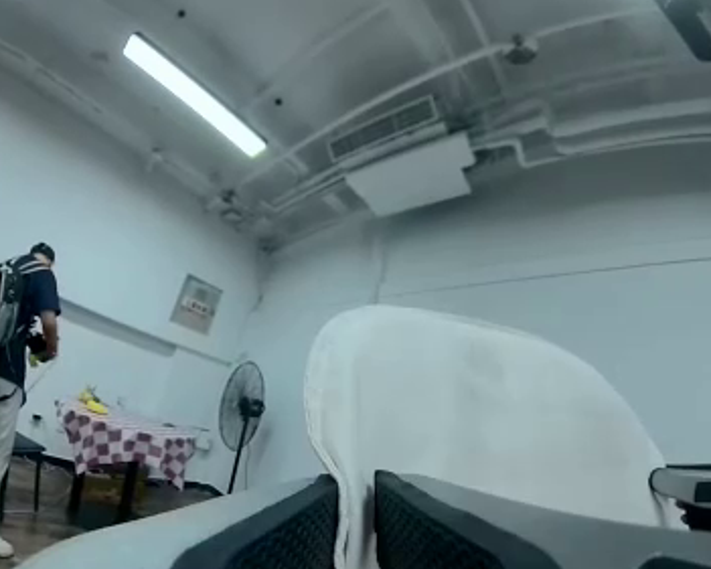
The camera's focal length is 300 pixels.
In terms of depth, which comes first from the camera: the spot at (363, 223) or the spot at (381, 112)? spot at (381, 112)
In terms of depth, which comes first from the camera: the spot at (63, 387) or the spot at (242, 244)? spot at (63, 387)
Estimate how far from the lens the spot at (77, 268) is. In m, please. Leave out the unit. 2.18
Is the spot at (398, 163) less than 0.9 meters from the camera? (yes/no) no
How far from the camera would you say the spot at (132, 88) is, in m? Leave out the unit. 2.21
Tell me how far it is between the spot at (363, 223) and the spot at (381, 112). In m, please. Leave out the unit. 1.07
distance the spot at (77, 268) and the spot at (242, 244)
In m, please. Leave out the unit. 1.81
